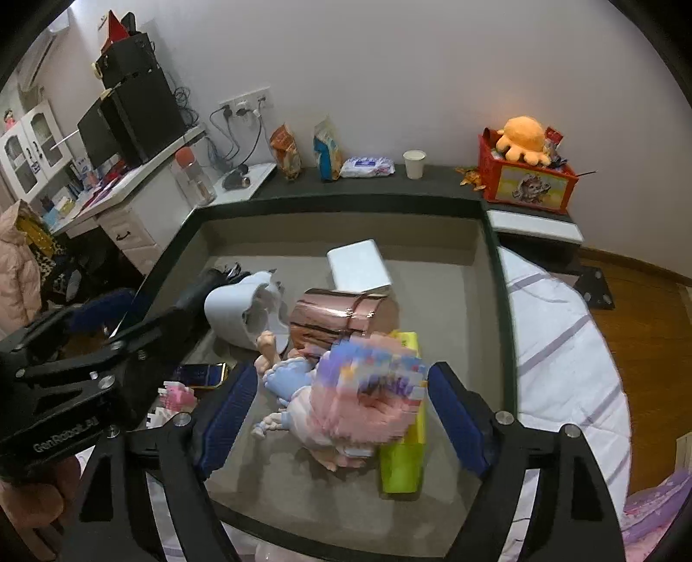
Q: Compared to the surface at (201, 434), how much farther from the lens is the surface at (141, 144)?
A: Around 603 millimeters
Q: How far away does the surface at (370, 309) sit from the point where this was shot?
A: Around 141 millimeters
Q: Is the camera more than 300 millimeters away from the surface at (437, 96)?
A: Yes
Q: Tell me which of the surface at (301, 453) and the surface at (391, 482) sits nearer to the lens.
A: The surface at (391, 482)
Q: Give me the depth of the surface at (245, 452).
A: Around 151 millimeters
